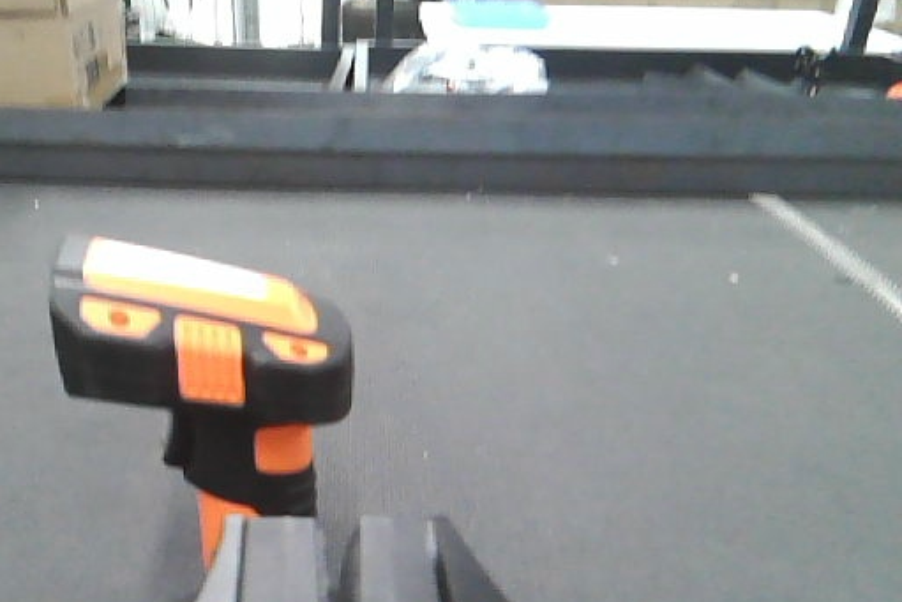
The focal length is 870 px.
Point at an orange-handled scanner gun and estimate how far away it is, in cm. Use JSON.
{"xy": [221, 345], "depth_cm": 27.5}
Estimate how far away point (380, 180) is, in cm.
91.6
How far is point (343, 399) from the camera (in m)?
0.29
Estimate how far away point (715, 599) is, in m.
0.41
